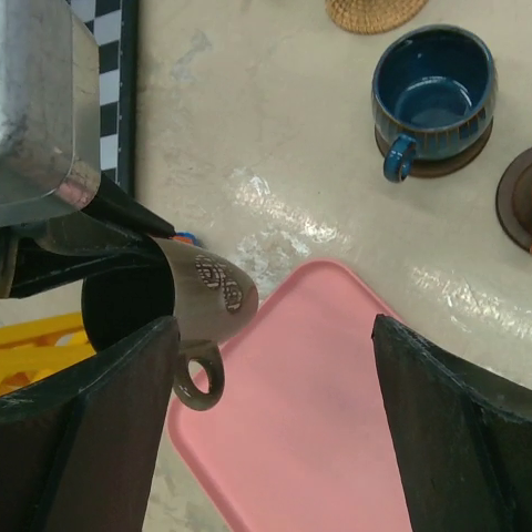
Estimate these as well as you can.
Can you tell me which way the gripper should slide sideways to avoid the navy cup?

left

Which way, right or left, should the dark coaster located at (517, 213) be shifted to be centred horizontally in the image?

left

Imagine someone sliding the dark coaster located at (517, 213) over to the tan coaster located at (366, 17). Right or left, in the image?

left

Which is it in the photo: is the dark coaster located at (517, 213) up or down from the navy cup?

down

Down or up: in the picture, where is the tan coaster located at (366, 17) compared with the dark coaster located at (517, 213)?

up

